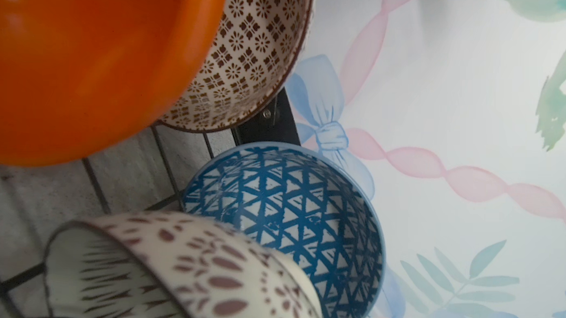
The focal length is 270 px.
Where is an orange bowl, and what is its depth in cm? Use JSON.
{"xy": [86, 20], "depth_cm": 8.3}
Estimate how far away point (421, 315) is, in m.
0.302
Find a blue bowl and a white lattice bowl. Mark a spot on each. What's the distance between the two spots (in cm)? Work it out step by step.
Blue bowl: at (270, 187), depth ~ 18.4 cm
White lattice bowl: at (243, 74), depth ~ 16.5 cm
Difference in the image plane ~ 6.6 cm
Depth difference = 18.4 - 16.5 = 1.9 cm
Distance = sqrt(difference in the image plane**2 + depth difference**2) = sqrt(6.6**2 + 1.9**2) = 6.9 cm
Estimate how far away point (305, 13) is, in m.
0.105
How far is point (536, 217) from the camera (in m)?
0.246
